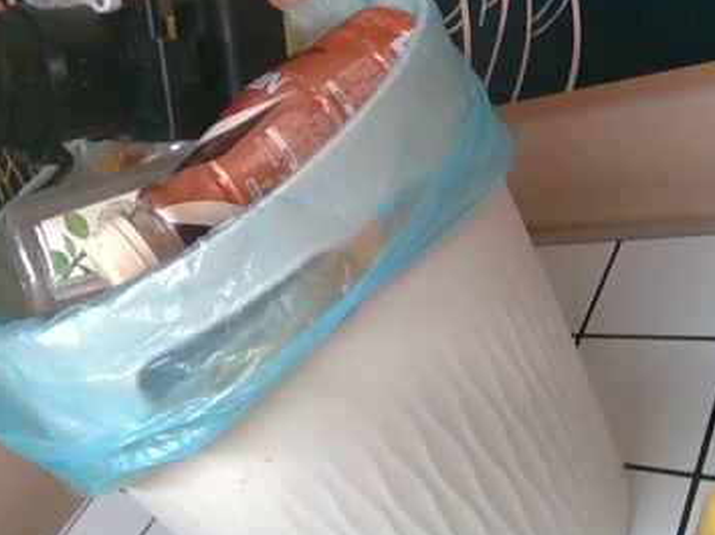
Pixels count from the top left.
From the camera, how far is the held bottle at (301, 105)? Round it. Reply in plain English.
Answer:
Along the camera's viewing axis, the held bottle at (301, 105) is 12 inches out.
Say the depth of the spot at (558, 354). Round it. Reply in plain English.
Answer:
From the viewpoint of this photo, the spot at (558, 354) is 15 inches away.
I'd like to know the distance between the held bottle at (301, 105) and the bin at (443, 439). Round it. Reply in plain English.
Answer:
Straight-line distance, the held bottle at (301, 105) to the bin at (443, 439): 6 inches.
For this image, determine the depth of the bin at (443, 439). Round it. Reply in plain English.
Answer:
From where the picture was taken, the bin at (443, 439) is about 13 inches away.
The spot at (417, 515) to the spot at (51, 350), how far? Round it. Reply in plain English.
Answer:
Between the spot at (417, 515) and the spot at (51, 350), the distance is 6 inches.
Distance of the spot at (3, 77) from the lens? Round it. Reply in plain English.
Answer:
The distance between the lens and the spot at (3, 77) is 11 inches.
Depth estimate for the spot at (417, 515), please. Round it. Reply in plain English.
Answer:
Looking through the camera, the spot at (417, 515) is about 13 inches away.
